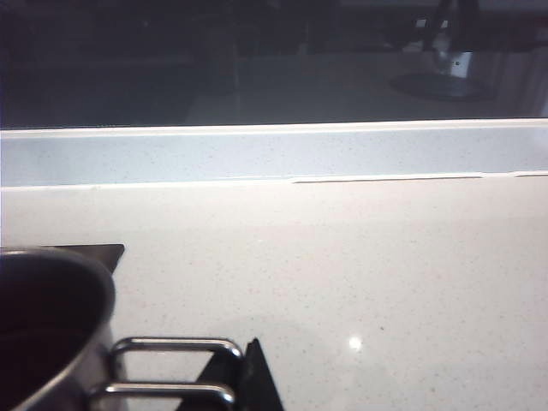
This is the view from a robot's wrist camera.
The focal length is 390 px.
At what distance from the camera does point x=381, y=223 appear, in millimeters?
322 mm

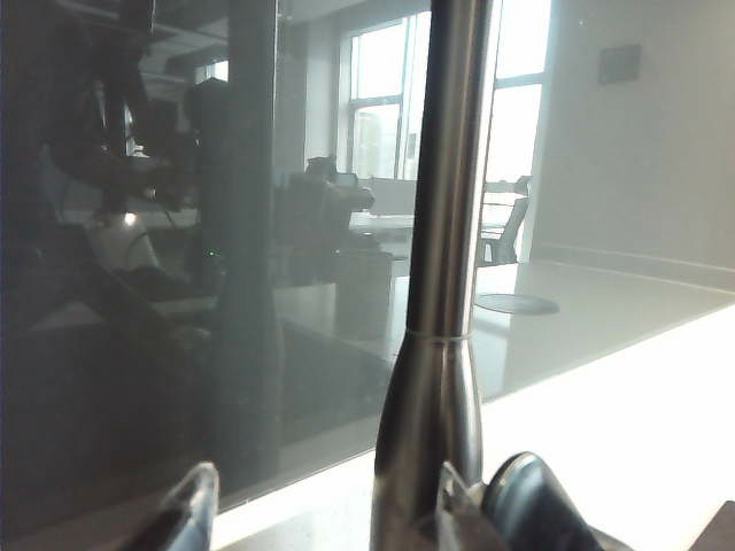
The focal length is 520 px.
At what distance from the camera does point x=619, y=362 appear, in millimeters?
506 mm

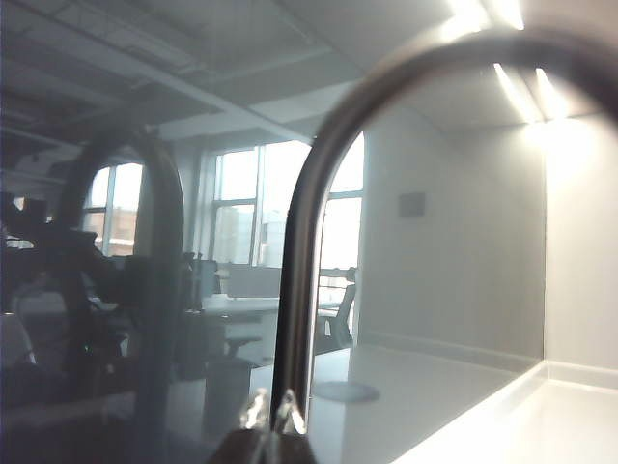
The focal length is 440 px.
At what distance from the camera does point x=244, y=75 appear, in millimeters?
337 mm

